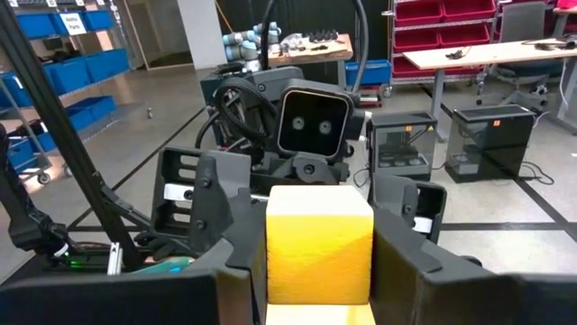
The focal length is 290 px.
A straight line from the point at (121, 43) to the small yellow rectangular brick at (319, 243) would be 5.06 meters long.
Measured from the camera, the small yellow rectangular brick at (319, 243) is 0.08 meters away.
The estimated distance from the point at (428, 125) to the point at (455, 61) is 0.86 meters.
Taking depth into account, the point at (508, 266) and the point at (540, 113) are 2.39 meters apart.
The range from the camera to the point at (428, 125) is 2.10 meters.
Along the camera's viewing axis, the point at (508, 266) is 1.57 meters out.
